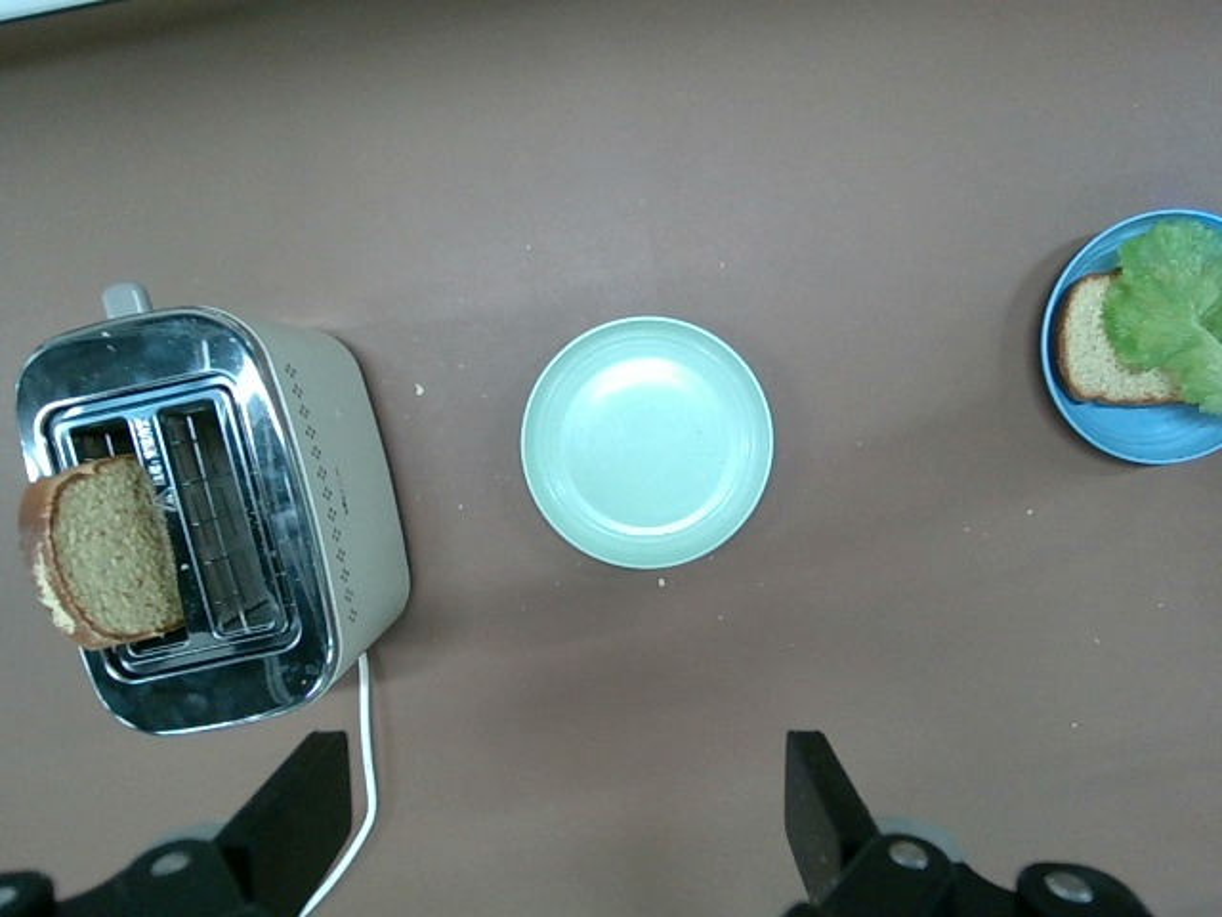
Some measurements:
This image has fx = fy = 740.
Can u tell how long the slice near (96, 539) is 101mm
